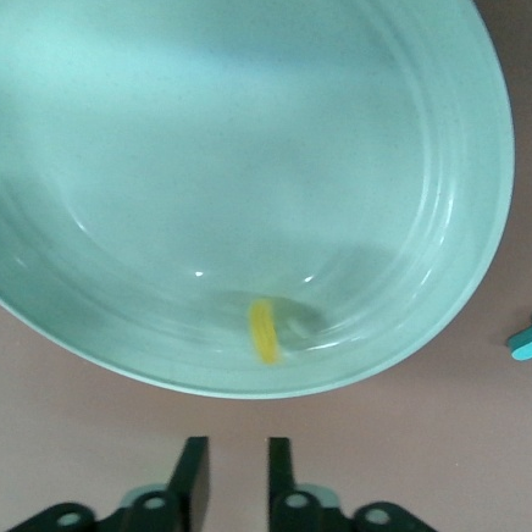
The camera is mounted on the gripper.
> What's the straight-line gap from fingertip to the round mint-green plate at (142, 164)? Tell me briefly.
The fingertips are 4 inches from the round mint-green plate.
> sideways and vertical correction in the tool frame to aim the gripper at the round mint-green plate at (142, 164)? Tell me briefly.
Move the gripper 1 inch left and 4 inches up.
